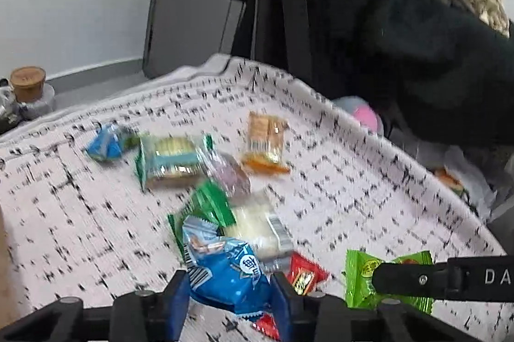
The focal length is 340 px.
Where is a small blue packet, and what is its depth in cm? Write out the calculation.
Position in the image: (228, 277)
Endpoints: (212, 306), (234, 238)
Size in the image = √((234 - 212)² + (306 - 238)²) = 71 px
Physical size ≈ 3.1 cm
Depth = focal length · physical size / size in the image = 340 · 3.1 / 71 = 14.8 cm
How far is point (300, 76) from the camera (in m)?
0.44
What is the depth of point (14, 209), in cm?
26.9
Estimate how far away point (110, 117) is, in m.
0.37
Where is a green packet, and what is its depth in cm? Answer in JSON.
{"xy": [207, 203], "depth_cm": 26.6}
